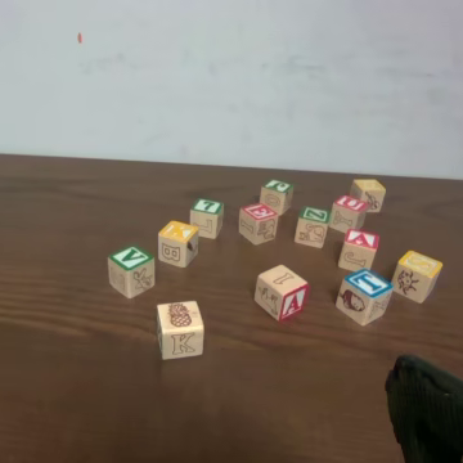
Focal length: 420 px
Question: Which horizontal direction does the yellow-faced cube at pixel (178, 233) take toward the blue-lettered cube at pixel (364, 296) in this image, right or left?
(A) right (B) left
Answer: A

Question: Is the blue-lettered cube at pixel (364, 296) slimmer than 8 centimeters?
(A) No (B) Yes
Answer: B

